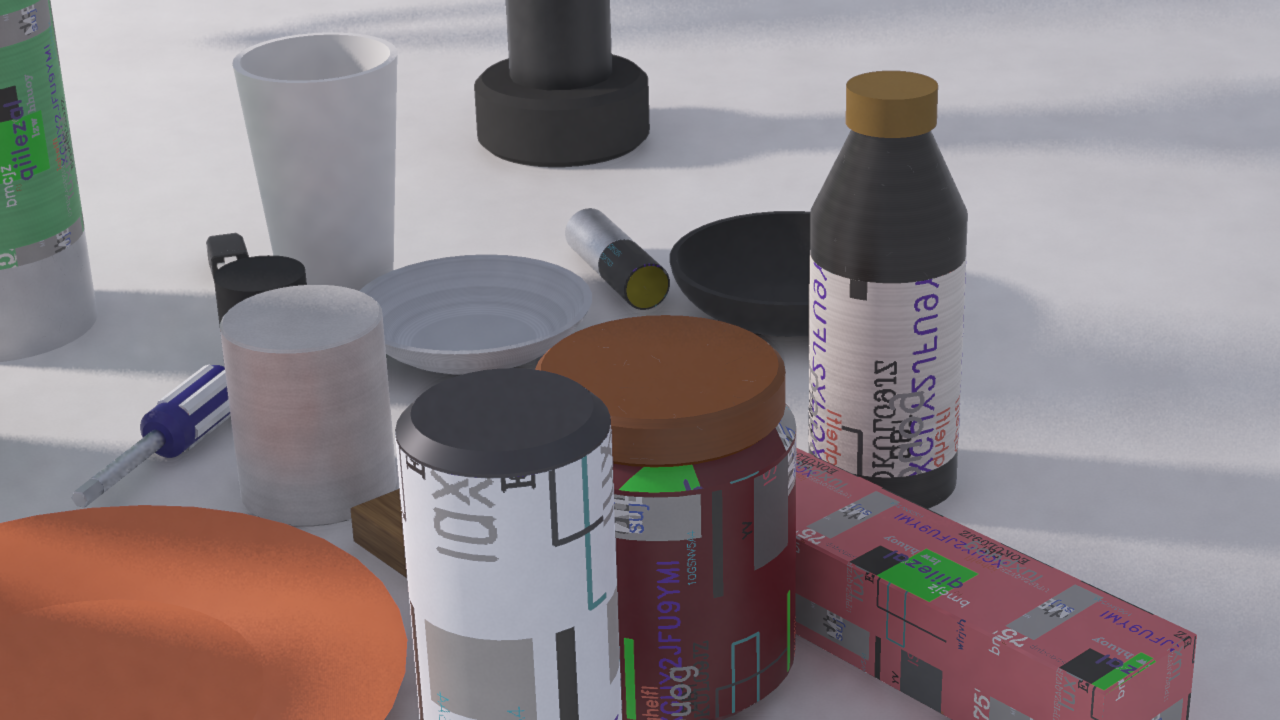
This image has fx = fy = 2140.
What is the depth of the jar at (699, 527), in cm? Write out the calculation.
True size ≈ 11.9 cm
Edges: (647, 316), (744, 708)
Size in the image = √((744 - 647)² + (708 - 316)²) = 404 px
Distance = focal length · true size / size in the image = 2140 · 11.9 / 404 = 63.0 cm
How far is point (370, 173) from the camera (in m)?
0.873
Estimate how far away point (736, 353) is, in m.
0.621
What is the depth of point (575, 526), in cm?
51.7
